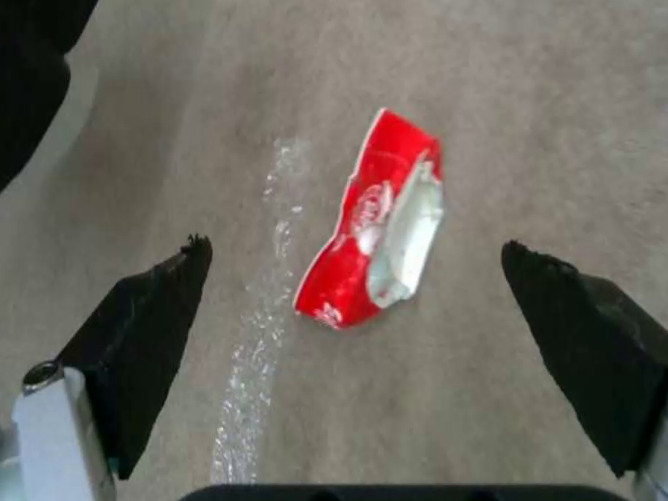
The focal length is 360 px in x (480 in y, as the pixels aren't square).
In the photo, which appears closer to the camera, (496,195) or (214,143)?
(496,195)

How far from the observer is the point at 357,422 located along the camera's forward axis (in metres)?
0.30

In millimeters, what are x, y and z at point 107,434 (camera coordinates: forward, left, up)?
(73, 47, -28)

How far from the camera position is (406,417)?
11.59 inches

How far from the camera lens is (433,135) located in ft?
1.12

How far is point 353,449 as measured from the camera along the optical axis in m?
0.30

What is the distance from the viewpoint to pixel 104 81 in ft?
1.52

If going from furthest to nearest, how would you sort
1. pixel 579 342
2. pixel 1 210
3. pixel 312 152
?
pixel 1 210, pixel 312 152, pixel 579 342

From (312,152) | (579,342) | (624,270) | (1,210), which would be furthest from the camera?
(1,210)

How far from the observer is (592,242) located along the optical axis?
291 mm

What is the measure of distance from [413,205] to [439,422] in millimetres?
135

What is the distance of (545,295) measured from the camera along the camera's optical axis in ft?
0.34

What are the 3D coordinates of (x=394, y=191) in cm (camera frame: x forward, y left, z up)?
(29.5, -4.9, 3.6)

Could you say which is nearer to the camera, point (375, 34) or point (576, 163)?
point (576, 163)

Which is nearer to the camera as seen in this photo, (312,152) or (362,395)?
(362,395)

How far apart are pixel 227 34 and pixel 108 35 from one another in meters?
0.19

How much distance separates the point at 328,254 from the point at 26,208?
41.0 cm

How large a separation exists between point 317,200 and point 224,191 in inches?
4.12

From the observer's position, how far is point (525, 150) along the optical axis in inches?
12.55

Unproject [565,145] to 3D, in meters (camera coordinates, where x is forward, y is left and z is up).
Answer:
(0.312, -0.201, 0.068)

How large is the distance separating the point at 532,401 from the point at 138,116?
0.47 m

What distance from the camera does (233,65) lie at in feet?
1.37

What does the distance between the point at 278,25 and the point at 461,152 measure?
238mm
